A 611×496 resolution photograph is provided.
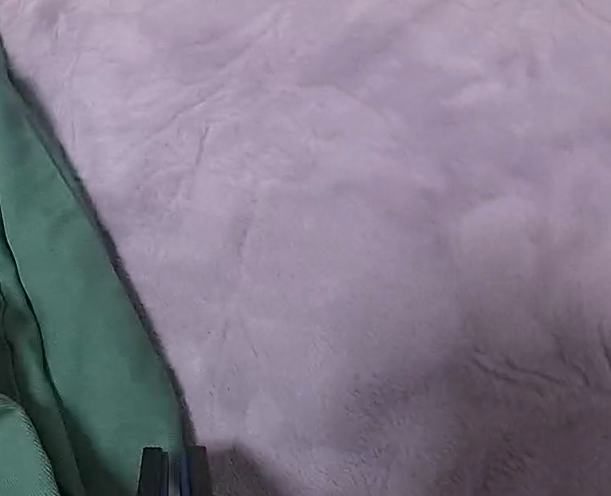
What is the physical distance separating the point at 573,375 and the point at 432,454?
42mm

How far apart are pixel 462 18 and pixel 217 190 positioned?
9.3 centimetres

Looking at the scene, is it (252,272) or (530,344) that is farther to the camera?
(252,272)

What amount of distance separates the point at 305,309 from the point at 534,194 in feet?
0.23

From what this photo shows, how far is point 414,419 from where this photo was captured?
4.50 inches

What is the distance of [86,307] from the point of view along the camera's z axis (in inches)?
5.15

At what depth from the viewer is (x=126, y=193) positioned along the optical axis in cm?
15.0

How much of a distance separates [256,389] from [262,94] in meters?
0.09

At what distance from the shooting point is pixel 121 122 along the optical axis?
0.16 m

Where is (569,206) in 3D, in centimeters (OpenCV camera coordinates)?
(7.1, -1.4, 11.7)

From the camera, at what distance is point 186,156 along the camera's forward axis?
147mm

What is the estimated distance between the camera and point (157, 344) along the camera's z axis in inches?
5.39

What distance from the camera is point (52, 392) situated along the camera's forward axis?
121mm

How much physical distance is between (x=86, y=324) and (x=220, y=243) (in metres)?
0.04

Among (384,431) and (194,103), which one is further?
(194,103)

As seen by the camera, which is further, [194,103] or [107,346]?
[194,103]

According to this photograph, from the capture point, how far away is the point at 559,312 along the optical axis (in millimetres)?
113

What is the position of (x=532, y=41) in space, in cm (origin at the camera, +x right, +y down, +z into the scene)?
(7.1, -6.2, 12.6)

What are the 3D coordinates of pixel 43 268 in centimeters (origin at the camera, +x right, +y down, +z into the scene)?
(-7.8, 0.4, 13.3)

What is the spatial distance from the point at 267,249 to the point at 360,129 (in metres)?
0.04

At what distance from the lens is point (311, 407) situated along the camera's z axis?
12.1cm
